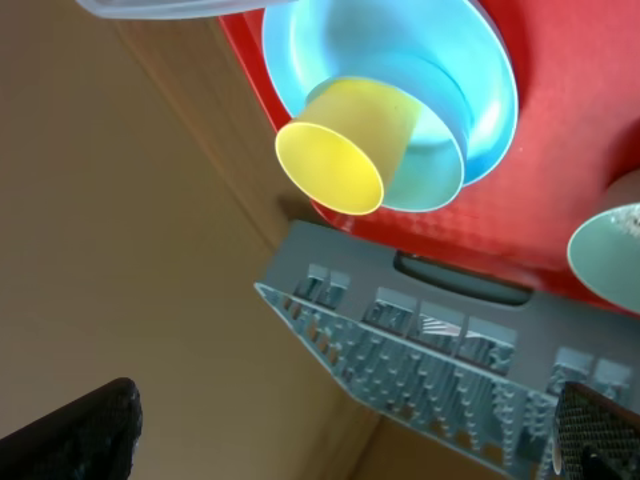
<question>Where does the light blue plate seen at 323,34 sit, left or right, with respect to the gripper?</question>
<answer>left</answer>
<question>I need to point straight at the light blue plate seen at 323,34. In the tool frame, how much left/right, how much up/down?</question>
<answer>left 1.9 centimetres, then up 7.6 centimetres</answer>
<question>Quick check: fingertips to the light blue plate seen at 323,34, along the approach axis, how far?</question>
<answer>25.8 centimetres</answer>
